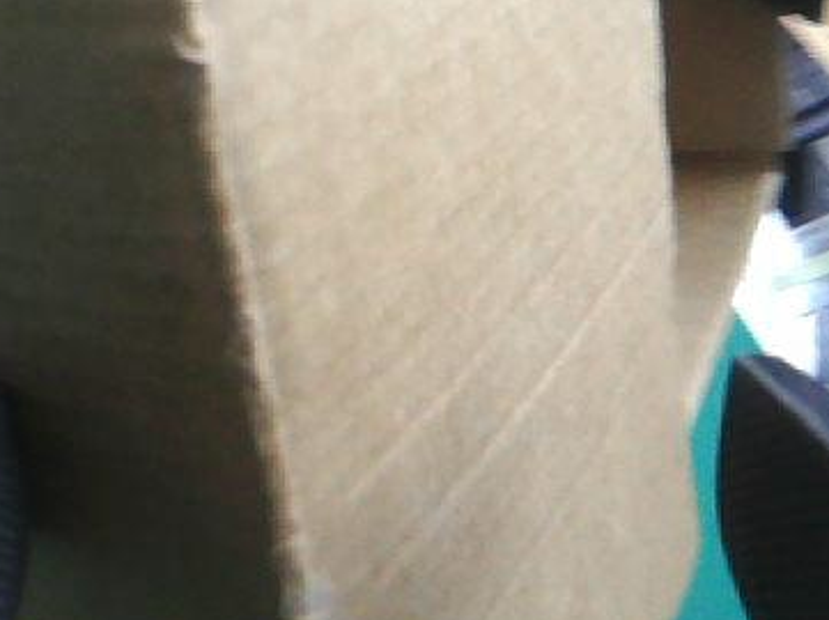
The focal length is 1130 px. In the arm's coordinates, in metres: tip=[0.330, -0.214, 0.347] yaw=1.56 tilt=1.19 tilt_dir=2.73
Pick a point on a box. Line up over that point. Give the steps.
Box: pixel (155, 44)
Where the gripper would land: (360, 458)
Gap right in the picture ≈ -0.042 m
Gap up in the picture ≈ 0.020 m
Picture right, in the arm's axes = (cos(yaw), sin(yaw)) = (cos(1.56), sin(1.56)) = (0.011, 1.000)
Picture up, in the arm's axes = (-sin(yaw), cos(yaw)) = (-1.000, 0.011)
Move = gap right * picture right + gap up * picture up = -0.042 * (0.011, 1.000) + 0.020 * (-1.000, 0.011) = (-0.020, -0.042) m
Target = tip + move = (0.330, -0.214) + (-0.020, -0.042) = (0.310, -0.256) m
Distance to move = sqrt((-0.020)^2 + (-0.042)^2) = 0.047 m
Lined up already (within 0.02 m)? 0.047 >= 0.02, so no
